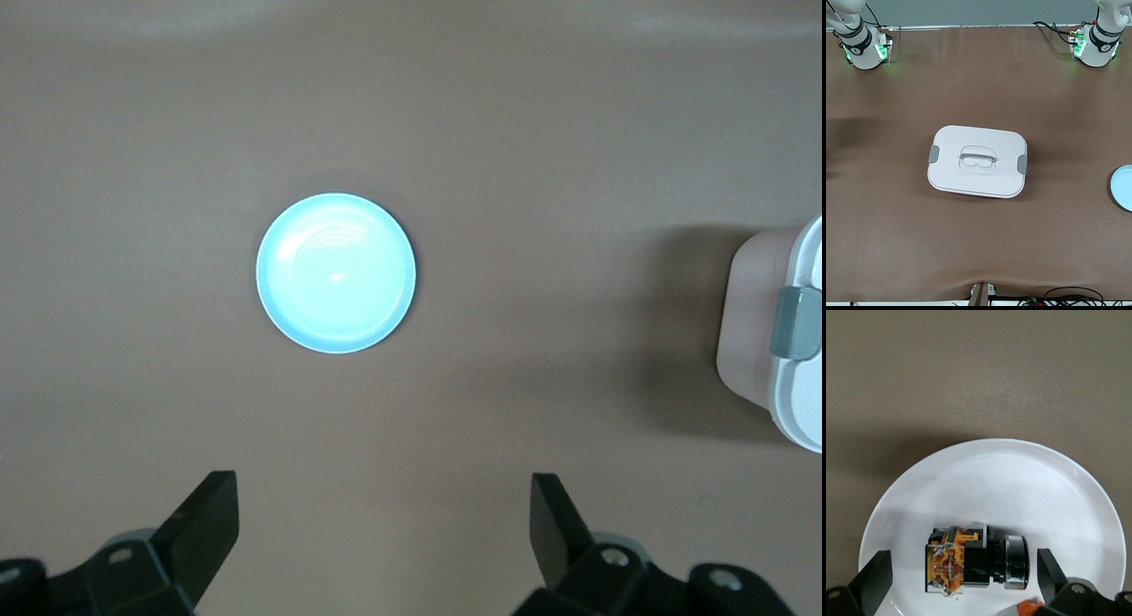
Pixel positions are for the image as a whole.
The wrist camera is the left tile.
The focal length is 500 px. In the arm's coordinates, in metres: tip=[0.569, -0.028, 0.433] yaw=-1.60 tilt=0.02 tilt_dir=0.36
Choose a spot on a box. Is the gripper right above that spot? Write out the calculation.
Box: pixel (786, 335)
Where the gripper would land: (410, 341)
Gap right in the picture ≈ 0.339 m
Gap up in the picture ≈ 0.018 m
Picture right, in the arm's axes = (cos(yaw), sin(yaw)) = (cos(-1.60), sin(-1.60)) = (-0.029, -1.000)
Picture up, in the arm's axes = (-sin(yaw), cos(yaw)) = (1.000, -0.029)
Move = gap right · picture right + gap up · picture up = 0.339 · (-0.029, -1.000) + 0.018 · (1.000, -0.029) = (0.008, -0.340) m
Goal = tip + move = (0.569, -0.028) + (0.008, -0.340) = (0.577, -0.368) m
Distance to move = √(0.008² + (-0.340)²) = 0.340 m
Lined up (within 0.02 m)? 0.340 ≥ 0.02, so no
